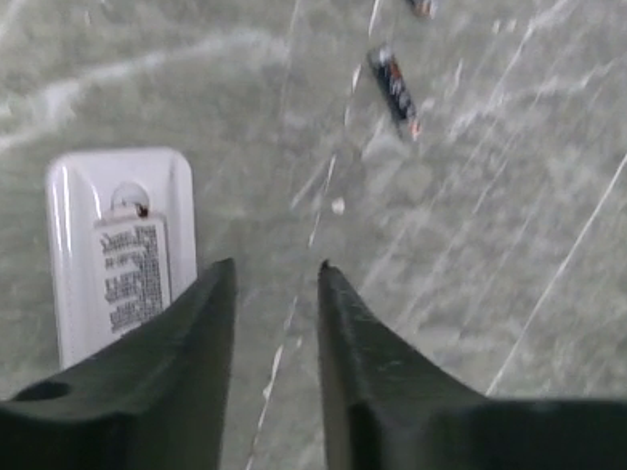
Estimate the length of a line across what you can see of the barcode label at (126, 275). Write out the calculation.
Physical size ~ 2.4 cm
Edges: (96, 278), (167, 273)
Apparent size = sqrt((167 - 96)**2 + (278 - 273)**2) = 71 px
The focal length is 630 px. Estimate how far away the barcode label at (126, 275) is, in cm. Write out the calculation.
Distance = focal length * physical size / apparent size = 630 * 2.4 / 71 = 21.3 cm
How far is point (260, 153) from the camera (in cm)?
25.4
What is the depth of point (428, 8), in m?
0.28
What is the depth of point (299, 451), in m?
0.28
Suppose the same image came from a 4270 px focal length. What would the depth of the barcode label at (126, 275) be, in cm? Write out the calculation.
Distance = focal length * physical size / apparent size = 4270 * 2.4 / 71 = 144.3 cm
